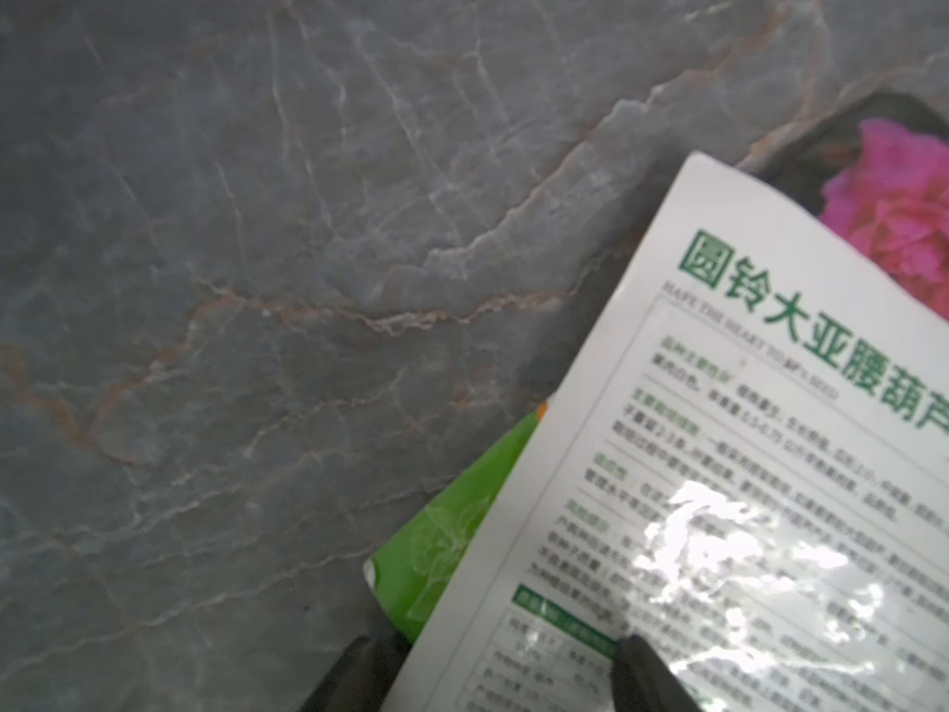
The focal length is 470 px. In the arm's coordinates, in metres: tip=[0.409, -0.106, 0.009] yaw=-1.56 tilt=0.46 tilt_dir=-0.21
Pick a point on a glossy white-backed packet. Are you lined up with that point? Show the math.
Glossy white-backed packet: pixel (773, 542)
Spot straight below the gripper: (495, 651)
Offset right in the image ≈ 0.048 m
Offset up in the image ≈ 0.024 m
Image right, in the arm's axes = (cos(yaw), sin(yaw)) = (cos(-1.56), sin(-1.56)) = (0.011, -1.000)
Image up, in the arm's axes = (-sin(yaw), cos(yaw)) = (1.000, 0.011)
Move = offset right × image right + offset up × image up = 0.048 × (0.011, -1.000) + 0.024 × (1.000, 0.011) = (0.025, -0.048) m
Target = tip + move = (0.409, -0.106) + (0.025, -0.048) = (0.434, -0.154) m
Length of the move = √(0.025² + (-0.048)²) = 0.054 m
Lined up (within 0.02 m)? 0.054 ≥ 0.02, so no
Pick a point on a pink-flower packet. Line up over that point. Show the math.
Pink-flower packet: pixel (921, 214)
Spot straight below the gripper: (495, 651)
Offset right in the image ≈ 0.087 m
Offset up in the image ≈ 0.083 m
Image right, in the arm's axes = (cos(yaw), sin(yaw)) = (cos(-1.56), sin(-1.56)) = (0.011, -1.000)
Image up, in the arm's axes = (-sin(yaw), cos(yaw)) = (1.000, 0.011)
Move = offset right × image right + offset up × image up = 0.087 × (0.011, -1.000) + 0.083 × (1.000, 0.011) = (0.084, -0.086) m
Target = tip + move = (0.409, -0.106) + (0.084, -0.086) = (0.493, -0.192) m
Length of the move = √(0.084² + (-0.086)²) = 0.120 m
Lined up already (within 0.02 m)? 0.120 ≥ 0.02, so no
